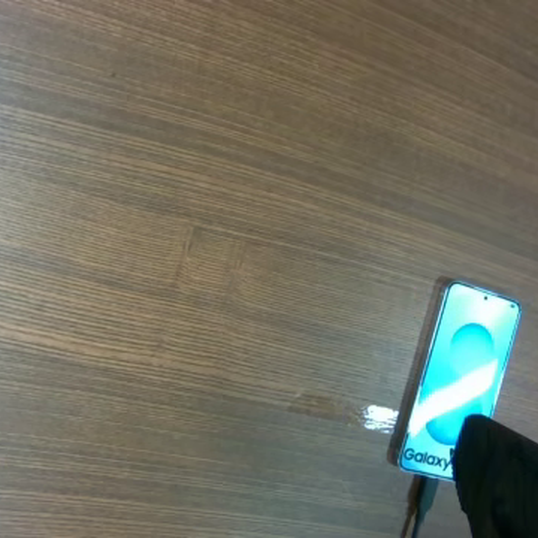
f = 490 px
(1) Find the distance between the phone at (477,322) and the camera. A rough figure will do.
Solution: About 37 cm
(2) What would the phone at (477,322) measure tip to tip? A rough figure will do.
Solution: About 15 cm
